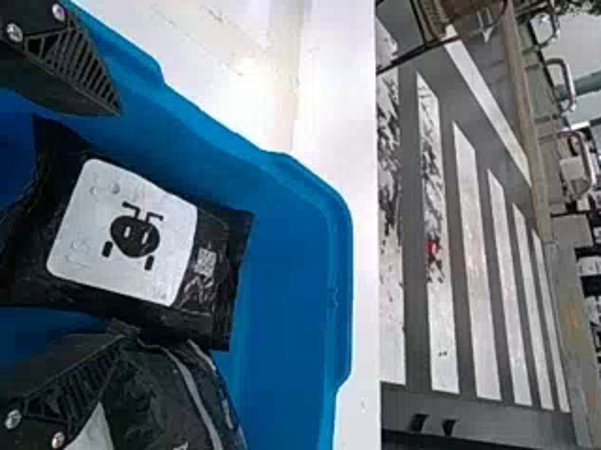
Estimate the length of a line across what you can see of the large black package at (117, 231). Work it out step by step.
Real size ≈ 12.3 cm
Edge pixels: (4, 210), (242, 255)
Size in pixels = sqrt((242 - 4)^2 + (255 - 210)^2) = 242 px
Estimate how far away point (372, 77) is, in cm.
55.5
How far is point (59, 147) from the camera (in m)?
0.181
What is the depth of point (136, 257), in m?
0.195
